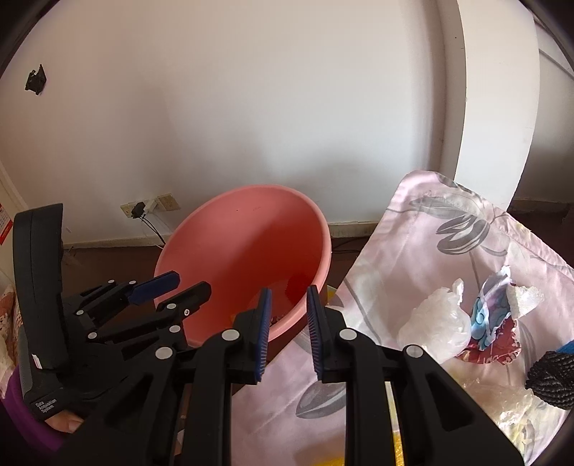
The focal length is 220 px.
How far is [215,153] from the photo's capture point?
0.646 m

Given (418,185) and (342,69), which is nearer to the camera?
(418,185)

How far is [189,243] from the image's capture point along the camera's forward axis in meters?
0.305

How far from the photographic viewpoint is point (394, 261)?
0.211 meters

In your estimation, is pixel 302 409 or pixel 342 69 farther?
pixel 342 69

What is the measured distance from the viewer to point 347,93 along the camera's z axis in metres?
0.448

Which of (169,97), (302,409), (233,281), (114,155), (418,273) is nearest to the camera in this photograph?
(302,409)

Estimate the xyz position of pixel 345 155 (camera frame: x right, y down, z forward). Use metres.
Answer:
(0.164, -0.233, 0.593)

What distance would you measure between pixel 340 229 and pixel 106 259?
1.629 metres

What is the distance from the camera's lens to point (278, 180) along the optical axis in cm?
70.4

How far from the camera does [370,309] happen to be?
18.7 cm

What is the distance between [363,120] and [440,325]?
534mm

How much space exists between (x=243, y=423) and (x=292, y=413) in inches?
1.80

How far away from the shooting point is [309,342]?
7.03 inches

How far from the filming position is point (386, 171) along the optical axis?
0.606m

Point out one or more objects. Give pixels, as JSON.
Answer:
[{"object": "colourful wrapper", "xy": [490, 312]}]

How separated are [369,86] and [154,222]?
3.571ft

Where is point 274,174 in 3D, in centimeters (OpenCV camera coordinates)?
(-4.5, -19.8, 68.7)
